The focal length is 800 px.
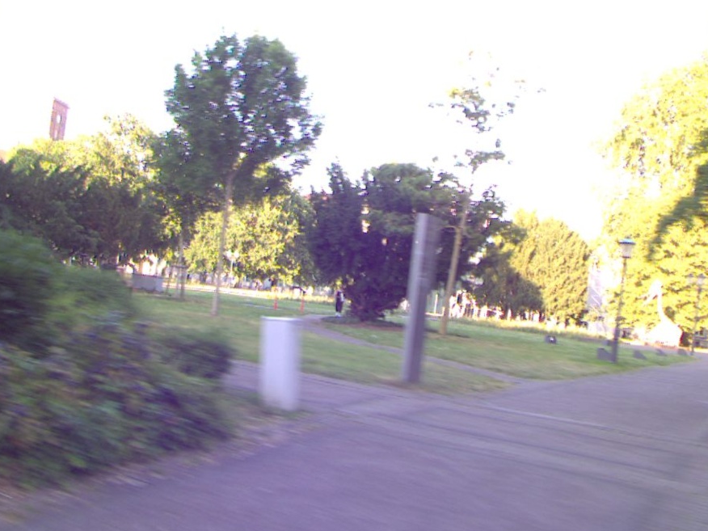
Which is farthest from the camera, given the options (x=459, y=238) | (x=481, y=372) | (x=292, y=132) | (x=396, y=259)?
(x=396, y=259)

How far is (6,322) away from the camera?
235 inches

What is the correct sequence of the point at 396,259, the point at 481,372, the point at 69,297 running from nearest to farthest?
the point at 69,297 < the point at 481,372 < the point at 396,259

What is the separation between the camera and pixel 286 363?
312 inches

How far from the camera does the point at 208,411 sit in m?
6.10

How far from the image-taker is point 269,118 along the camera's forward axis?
1988cm

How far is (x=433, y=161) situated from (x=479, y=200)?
2.06 m

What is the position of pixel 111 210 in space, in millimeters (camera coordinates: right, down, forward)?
(-10596, -2291, 34511)

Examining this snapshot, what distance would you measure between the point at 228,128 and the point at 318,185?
28.5ft

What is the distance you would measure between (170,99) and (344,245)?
9.39m

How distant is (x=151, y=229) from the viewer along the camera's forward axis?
3385cm

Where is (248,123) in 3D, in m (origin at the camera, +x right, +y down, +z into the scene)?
(-2.76, -3.56, 20.79)

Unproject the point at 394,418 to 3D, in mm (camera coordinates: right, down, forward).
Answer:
(410, 1536, 8285)

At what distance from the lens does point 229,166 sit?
2084 centimetres

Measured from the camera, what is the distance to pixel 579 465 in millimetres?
6967

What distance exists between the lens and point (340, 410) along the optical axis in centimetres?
840

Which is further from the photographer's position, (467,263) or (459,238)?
(467,263)

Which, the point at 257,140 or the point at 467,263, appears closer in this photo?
the point at 257,140

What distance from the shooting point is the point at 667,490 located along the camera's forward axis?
6364mm

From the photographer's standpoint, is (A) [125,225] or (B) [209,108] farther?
(A) [125,225]

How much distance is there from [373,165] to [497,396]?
19.9m

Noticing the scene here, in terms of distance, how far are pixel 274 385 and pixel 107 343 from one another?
2.41 meters

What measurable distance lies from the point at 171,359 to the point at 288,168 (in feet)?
48.1
